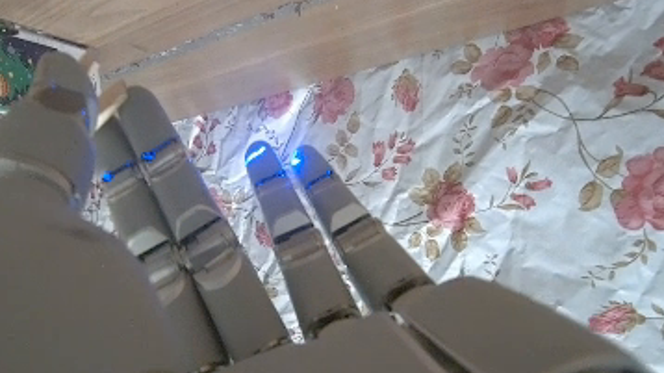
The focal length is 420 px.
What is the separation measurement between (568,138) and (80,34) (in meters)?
0.49

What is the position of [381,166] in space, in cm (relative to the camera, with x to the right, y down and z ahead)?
(6.0, -2.2, 58.4)

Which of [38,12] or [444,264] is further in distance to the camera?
[444,264]

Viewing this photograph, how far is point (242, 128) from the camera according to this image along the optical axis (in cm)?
65.6

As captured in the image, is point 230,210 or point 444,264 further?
point 230,210

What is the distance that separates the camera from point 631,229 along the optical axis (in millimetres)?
491

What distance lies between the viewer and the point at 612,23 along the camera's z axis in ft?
1.72

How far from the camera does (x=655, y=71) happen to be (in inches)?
19.79

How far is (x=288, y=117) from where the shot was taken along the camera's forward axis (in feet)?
2.07

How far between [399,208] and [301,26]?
26.8 centimetres

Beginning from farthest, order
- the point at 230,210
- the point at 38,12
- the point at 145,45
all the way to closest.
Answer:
the point at 230,210 → the point at 145,45 → the point at 38,12

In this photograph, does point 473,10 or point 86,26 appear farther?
point 473,10

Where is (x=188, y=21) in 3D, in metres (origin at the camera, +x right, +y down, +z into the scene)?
(-0.113, -0.116, 0.322)

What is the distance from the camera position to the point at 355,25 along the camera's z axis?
1.371 feet

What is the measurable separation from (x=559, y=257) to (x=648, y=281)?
0.08 metres

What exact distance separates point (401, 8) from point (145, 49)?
0.23m

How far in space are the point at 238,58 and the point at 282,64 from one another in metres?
0.07

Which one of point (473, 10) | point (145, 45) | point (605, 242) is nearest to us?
point (145, 45)

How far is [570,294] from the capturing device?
0.51 m

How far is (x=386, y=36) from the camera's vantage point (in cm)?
47.1

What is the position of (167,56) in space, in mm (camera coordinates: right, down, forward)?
(-154, -110, 381)

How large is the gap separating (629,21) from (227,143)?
1.646 feet

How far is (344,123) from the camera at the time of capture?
1.982ft
